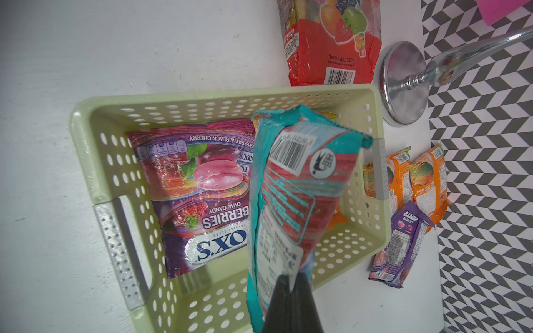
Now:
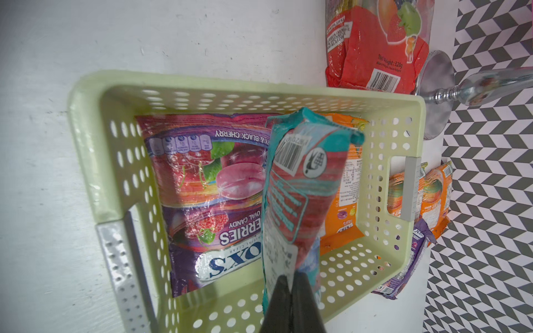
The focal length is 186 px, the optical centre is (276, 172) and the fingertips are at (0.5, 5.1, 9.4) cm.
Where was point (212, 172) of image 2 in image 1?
[189, 170]
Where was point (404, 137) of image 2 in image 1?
[366, 122]
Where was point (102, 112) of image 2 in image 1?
[92, 126]
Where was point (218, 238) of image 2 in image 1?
[201, 223]
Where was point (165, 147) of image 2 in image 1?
[149, 153]
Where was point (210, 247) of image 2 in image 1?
[195, 232]
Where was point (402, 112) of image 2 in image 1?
[360, 100]
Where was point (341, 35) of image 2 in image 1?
[294, 44]
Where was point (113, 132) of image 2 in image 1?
[102, 140]
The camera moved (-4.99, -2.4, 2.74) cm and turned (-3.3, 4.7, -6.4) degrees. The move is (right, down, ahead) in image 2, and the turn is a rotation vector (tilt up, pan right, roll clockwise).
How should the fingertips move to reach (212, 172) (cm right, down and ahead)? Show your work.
Match in image 1: (189, 170)
Lens distortion: small
With the camera's turn undone = (189, 170) rotated by (3.3, -4.7, 6.4) degrees = (171, 148)
Parallax in x = 171 − 212 = -41 px
Pixels from centre = 171 − 276 = -105 px
Depth = (focal length × move right − pixels from centre × move ahead) / parallax = (186 × (-4.99) − (-105) × 2.74) / (-41) = (-928.14 − (-287.7)) / (-41) = -640.44 / (-41) = 15.6 cm
Right of the camera = (x − centre x) × depth / focal length = (212 − 276) × 15.6 / 186 = -5.4 cm
Down from the camera = (y − centre y) × depth / focal length = (172 − 172) × 15.6 / 186 = 0.0 cm
From the fingertips = (right, down, depth) − fingertips = (-5.4, 0.0, 15.6) − (0.5, 5.1, 9.4) = (-5.9, -5.1, 6.2) cm
Between the fingers? no
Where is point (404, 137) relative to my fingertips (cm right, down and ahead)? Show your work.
Match in image 1: (366, 122)
Lens distortion: small
With the camera's turn undone = (366, 122) rotated by (3.3, -4.7, 6.4) degrees = (354, 122)
Parallax in x = 354 − 404 = -50 px
Pixels from centre = 354 − 276 = 78 px
Depth = (focal length × move right − pixels from centre × move ahead) / parallax = (186 × (-4.99) − 78 × 2.74) / (-50) = (-928.14 − 213.72) / (-50) = -1141.86 / (-50) = 22.8 cm
Right of the camera ≈ 15.5 cm
Down from the camera ≈ -4.1 cm
From the fingertips = (right, down, depth) − fingertips = (15.5, -4.1, 22.8) − (0.5, 5.1, 9.4) = (15.0, -9.2, 13.4) cm
Between the fingers? no
